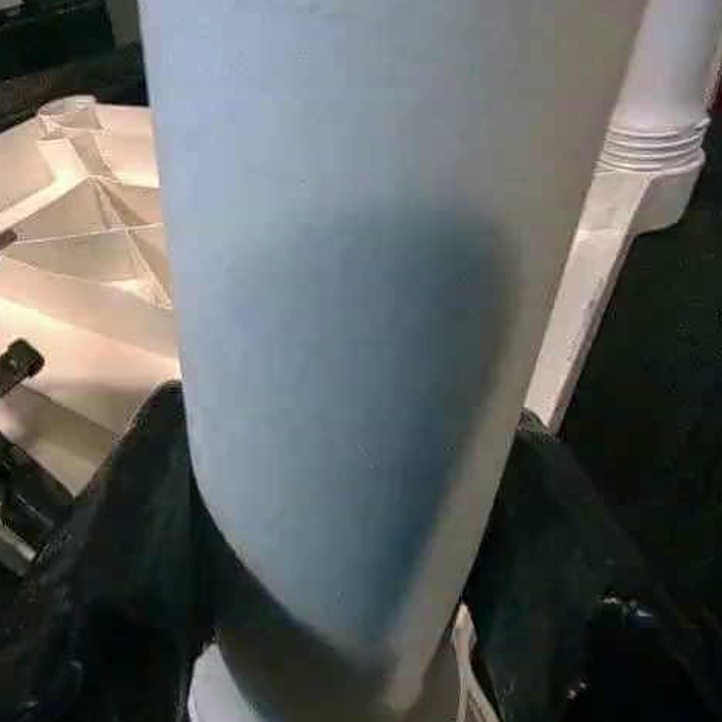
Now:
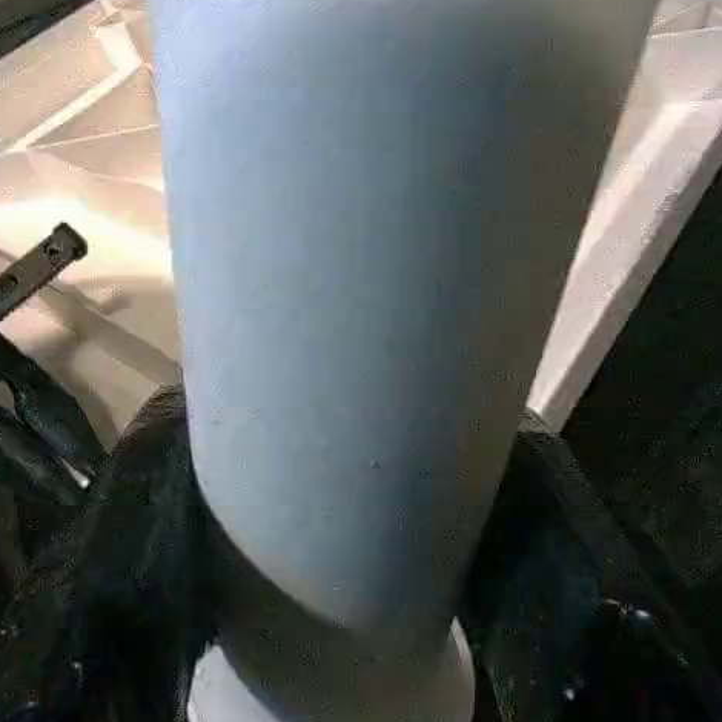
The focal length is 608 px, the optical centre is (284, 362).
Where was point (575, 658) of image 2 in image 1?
on the gripper
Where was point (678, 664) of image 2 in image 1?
on the gripper
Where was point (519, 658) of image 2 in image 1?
on the gripper
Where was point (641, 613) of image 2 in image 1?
on the gripper
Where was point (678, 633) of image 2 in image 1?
on the gripper
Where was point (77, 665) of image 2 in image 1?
on the gripper
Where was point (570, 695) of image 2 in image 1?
on the gripper
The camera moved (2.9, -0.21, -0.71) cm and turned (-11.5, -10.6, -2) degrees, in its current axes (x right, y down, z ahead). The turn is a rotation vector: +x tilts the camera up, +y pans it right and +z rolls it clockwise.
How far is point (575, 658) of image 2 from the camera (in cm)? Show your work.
In image 1: it moves with the camera, so can't triangulate
Depth by eye ~ 6.0 cm
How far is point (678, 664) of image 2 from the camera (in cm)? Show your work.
In image 1: it moves with the camera, so can't triangulate
Depth by eye ~ 5.2 cm
